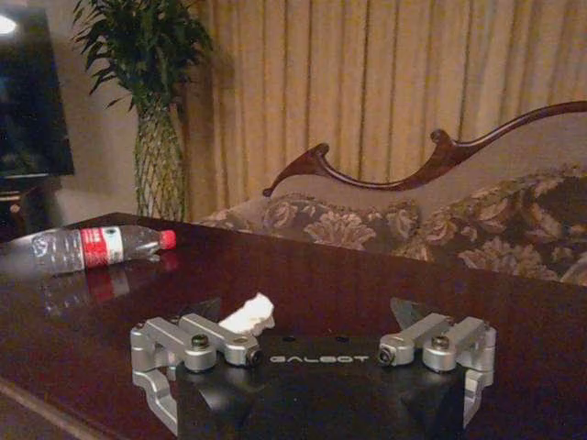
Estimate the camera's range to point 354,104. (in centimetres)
223.1 cm or so.
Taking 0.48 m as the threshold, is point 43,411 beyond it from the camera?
No.
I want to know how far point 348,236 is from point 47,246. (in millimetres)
My estimate is 1227 mm.
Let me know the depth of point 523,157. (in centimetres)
It's 140.7 cm away.
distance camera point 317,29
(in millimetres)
The camera is 2203 mm from point 317,29.
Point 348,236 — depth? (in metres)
The camera is 1.583 m from point 348,236.
